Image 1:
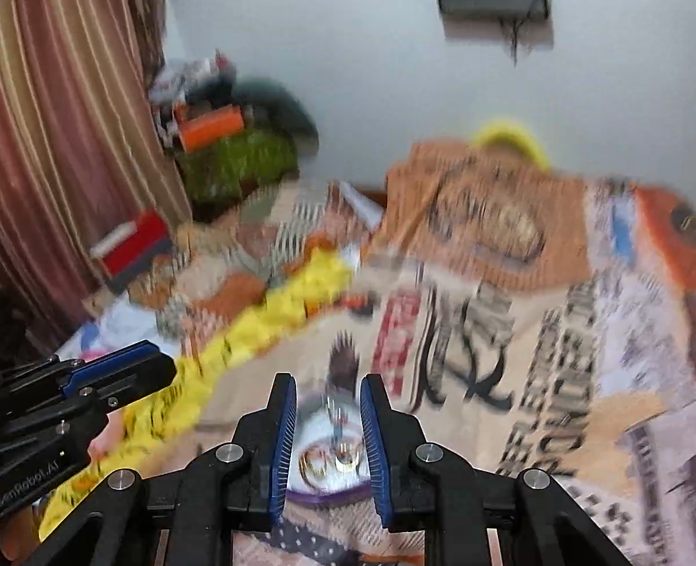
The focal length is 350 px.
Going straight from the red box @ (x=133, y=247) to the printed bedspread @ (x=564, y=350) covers 48 inches.
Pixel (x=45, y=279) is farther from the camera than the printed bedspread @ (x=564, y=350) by 34 inches.
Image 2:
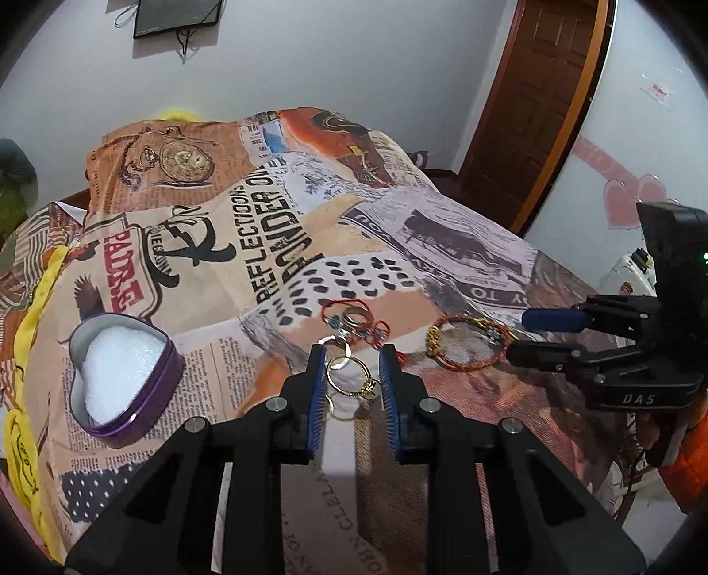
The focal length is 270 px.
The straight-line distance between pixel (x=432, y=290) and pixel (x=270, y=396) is 6 inches.
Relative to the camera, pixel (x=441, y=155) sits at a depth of 78 inches.
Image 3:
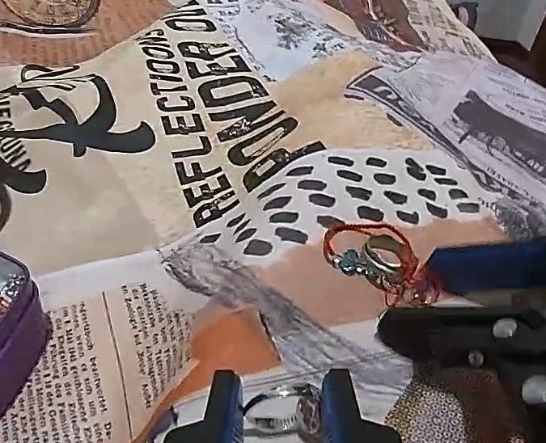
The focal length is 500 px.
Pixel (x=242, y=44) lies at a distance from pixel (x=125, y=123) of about 5 inches.
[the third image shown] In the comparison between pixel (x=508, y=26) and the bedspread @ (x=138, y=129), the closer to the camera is the bedspread @ (x=138, y=129).
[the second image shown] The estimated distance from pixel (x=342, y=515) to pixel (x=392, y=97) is 73 inches.
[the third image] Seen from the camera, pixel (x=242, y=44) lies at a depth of 14 inches.
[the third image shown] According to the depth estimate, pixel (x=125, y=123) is 11 inches from the camera.
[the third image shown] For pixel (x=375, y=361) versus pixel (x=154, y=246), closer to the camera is pixel (x=375, y=361).
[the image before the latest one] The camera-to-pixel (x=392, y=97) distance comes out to 55 inches.
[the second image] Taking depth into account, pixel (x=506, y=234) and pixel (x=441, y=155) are 76 inches apart.
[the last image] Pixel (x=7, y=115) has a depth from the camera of 11 inches.
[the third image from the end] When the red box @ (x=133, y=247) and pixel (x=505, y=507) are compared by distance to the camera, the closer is pixel (x=505, y=507).
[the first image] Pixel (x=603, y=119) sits 38 inches from the camera.
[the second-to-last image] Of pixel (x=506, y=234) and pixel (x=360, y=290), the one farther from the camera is pixel (x=506, y=234).
